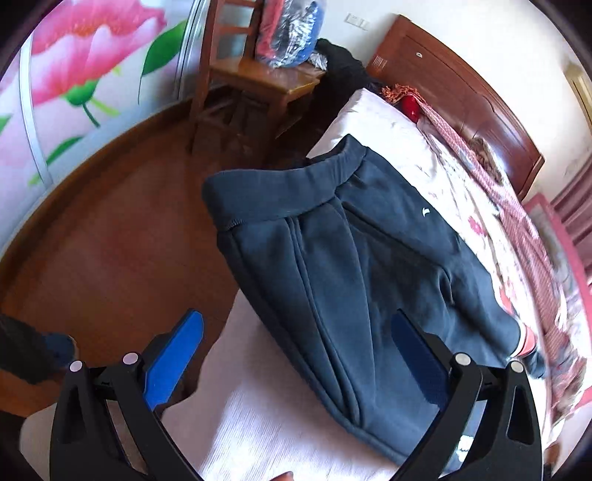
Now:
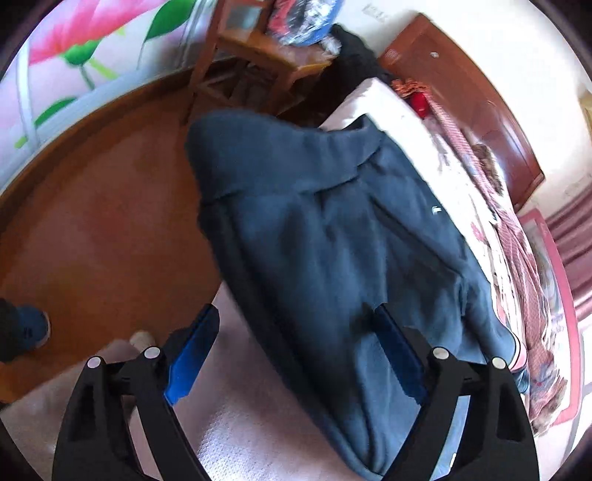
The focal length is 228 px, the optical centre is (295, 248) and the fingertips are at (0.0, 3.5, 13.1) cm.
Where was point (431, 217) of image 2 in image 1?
[421, 218]
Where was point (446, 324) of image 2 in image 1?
[430, 312]
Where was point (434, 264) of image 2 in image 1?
[416, 260]
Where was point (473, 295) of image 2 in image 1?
[460, 284]
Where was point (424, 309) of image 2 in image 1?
[406, 300]
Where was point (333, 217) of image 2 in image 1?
[314, 233]
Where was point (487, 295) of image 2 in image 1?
[481, 283]
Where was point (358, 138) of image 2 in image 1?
[338, 161]
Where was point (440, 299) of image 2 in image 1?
[421, 290]
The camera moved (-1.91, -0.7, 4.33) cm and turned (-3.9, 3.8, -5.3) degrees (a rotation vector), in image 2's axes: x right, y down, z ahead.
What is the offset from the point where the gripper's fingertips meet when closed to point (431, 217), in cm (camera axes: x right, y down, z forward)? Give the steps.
Same point in image 1: (421, 218)
Lens distortion: too large to triangulate
Depth ~ 26.9 cm
Right of the camera ~ 18.5 cm
Down from the camera ~ -4.3 cm
From the fingertips = (right, down, depth) - fingertips = (18.5, -4.3, 26.9) - (0.0, 3.5, 13.1) = (18.5, -7.8, 13.8) cm
Between the fingers? no
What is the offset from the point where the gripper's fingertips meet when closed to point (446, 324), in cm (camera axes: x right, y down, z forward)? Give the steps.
Same point in image 1: (430, 312)
Lens distortion: too large to triangulate
Depth ~ 14.3 cm
Right of the camera ~ 11.8 cm
Down from the camera ~ 5.9 cm
From the fingertips = (right, down, depth) - fingertips = (11.8, 5.9, 14.3) - (0.0, 3.5, 13.1) = (11.8, 2.4, 1.2) cm
Between the fingers? no
